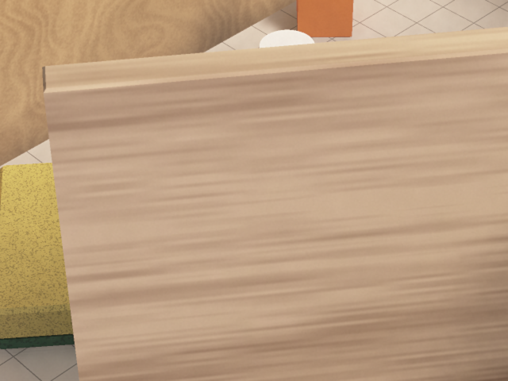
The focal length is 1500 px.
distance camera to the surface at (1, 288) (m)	0.672
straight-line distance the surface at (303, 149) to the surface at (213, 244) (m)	0.050
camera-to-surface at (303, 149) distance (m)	0.505
